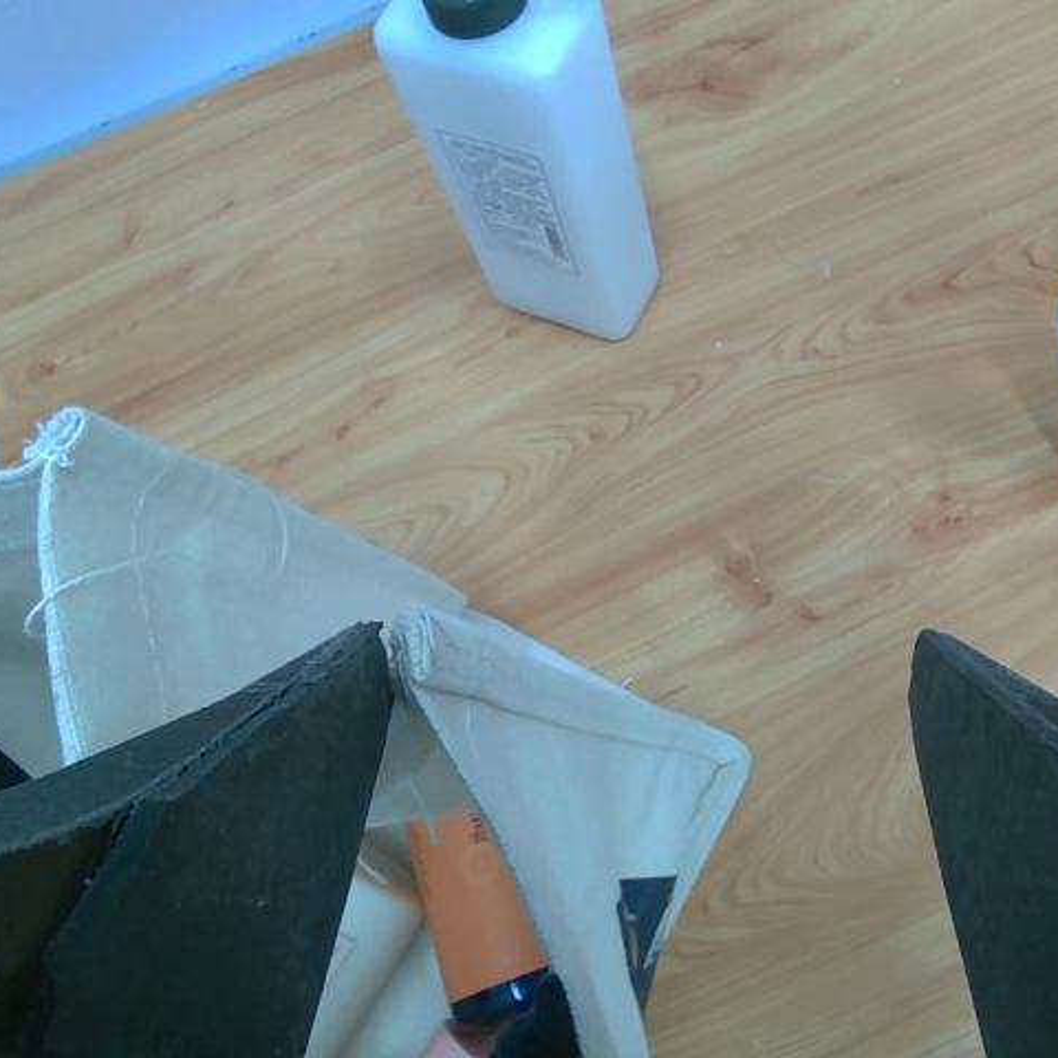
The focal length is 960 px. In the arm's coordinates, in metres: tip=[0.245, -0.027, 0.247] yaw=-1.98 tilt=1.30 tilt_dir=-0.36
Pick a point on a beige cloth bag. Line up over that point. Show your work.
Beige cloth bag: at (148, 534)
Spot straight below the gripper: (752, 826)
Gap right in the image: about -0.092 m
Gap up in the image: about 0.024 m
Image right, in the arm's axes = (cos(yaw), sin(yaw)) = (cos(-1.98), sin(-1.98)) = (-0.398, -0.917)
Image up, in the arm's axes = (-sin(yaw), cos(yaw)) = (0.917, -0.398)
Move = gap right * image right + gap up * image up = -0.092 * (-0.398, -0.917) + 0.024 * (0.917, -0.398) = (0.059, 0.075) m
Goal = tip + move = (0.245, -0.027) + (0.059, 0.075) = (0.304, 0.048) m
Length of the move = sqrt(0.059^2 + 0.075^2) = 0.095 m
Already lined up (within 0.02 m)? 0.095 >= 0.02, so no
